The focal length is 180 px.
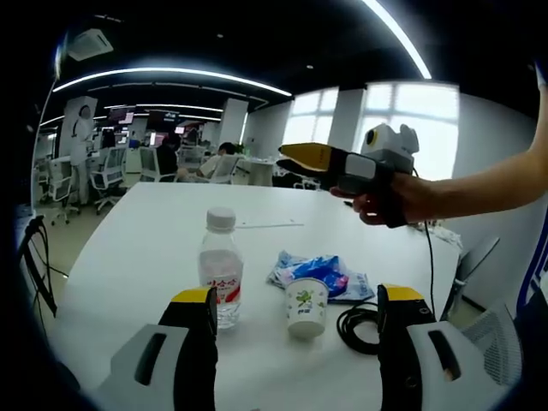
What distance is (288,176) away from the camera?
2823 millimetres

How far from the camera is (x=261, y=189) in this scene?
112.2 centimetres

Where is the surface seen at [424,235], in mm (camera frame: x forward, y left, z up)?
(930, -848, -150)

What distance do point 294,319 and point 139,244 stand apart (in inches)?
15.82

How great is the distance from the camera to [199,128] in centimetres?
525.2

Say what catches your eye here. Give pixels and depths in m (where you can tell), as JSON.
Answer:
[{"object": "cup", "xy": [306, 307], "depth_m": 0.230}, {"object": "black cable", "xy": [356, 327]}, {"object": "desk", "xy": [129, 249]}, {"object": "blue packet", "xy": [321, 272], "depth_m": 0.351}, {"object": "bottle", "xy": [221, 267], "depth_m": 0.180}]

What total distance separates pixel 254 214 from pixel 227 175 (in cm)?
182.8

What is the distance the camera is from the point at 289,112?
4.43 m

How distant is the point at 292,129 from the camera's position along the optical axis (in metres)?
4.36

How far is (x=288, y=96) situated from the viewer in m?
4.28

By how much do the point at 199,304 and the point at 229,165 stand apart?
7.607 ft

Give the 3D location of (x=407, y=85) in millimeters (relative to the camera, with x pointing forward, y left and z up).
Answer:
(1944, -1864, 2046)

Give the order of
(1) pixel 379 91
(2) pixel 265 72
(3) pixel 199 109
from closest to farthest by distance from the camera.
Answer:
(1) pixel 379 91 → (2) pixel 265 72 → (3) pixel 199 109

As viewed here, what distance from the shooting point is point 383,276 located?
432 mm

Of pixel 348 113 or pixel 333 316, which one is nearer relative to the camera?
pixel 333 316

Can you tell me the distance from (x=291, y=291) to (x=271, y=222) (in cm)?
41.2

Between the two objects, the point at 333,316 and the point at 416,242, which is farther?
the point at 416,242

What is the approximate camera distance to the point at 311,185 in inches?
107.89
